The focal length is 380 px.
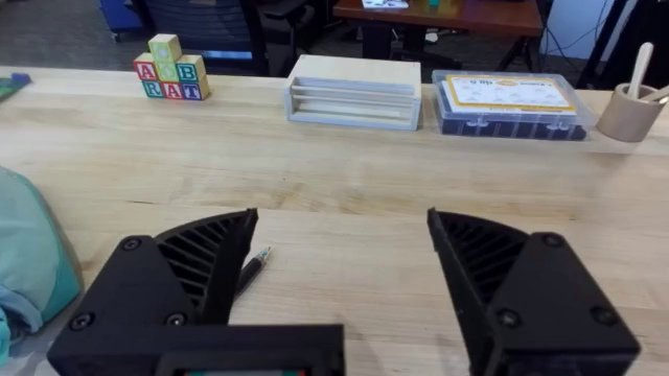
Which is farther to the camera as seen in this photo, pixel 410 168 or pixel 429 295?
pixel 410 168

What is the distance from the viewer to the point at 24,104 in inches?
22.46

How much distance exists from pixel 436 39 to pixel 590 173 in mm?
2502

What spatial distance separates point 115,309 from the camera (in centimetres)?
11.1

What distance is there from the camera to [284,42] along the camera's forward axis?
161.1 centimetres

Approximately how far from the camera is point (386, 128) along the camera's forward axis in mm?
528

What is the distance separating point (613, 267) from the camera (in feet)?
1.154

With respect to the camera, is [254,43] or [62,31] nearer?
[254,43]

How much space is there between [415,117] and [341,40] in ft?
7.363

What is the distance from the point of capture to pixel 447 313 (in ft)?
1.032

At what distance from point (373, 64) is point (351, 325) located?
0.397m

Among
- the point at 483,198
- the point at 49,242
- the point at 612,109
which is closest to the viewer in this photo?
the point at 49,242

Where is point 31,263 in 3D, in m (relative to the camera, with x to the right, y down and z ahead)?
(-0.231, 0.062, 0.287)

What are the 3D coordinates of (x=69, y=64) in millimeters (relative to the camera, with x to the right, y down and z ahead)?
(-1663, -727, 2359)

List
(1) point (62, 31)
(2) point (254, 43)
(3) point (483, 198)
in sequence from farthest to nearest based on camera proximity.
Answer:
(1) point (62, 31)
(2) point (254, 43)
(3) point (483, 198)

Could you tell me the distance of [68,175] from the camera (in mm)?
444

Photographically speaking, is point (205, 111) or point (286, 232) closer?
point (286, 232)

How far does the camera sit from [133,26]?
2589 mm

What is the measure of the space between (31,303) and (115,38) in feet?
9.531

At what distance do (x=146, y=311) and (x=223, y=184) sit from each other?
33.7cm

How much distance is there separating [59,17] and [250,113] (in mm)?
3451

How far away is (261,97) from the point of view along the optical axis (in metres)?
0.596

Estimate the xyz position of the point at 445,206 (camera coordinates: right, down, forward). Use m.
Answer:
(0.115, 0.026, 0.411)
